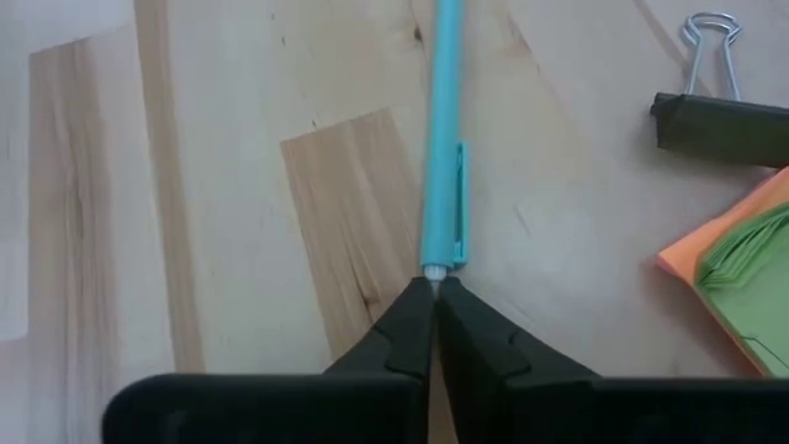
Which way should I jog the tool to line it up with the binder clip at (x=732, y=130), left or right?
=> Right.
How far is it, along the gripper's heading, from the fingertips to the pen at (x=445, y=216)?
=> 1 centimeter.
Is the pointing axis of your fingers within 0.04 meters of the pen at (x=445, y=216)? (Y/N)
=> Y.
